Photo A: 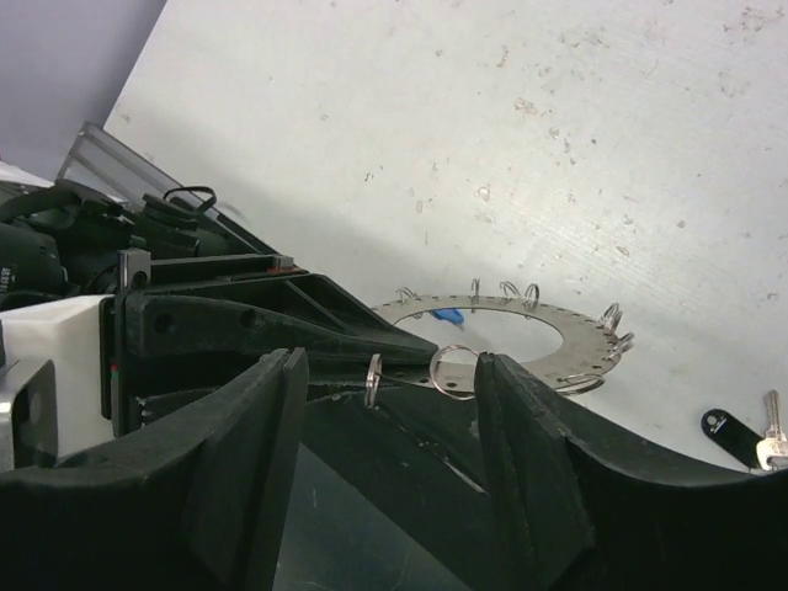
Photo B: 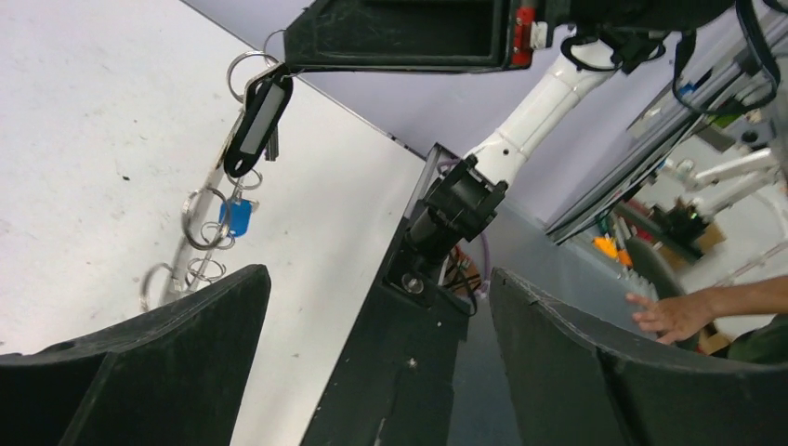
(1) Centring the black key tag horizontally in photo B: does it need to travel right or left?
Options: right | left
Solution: right
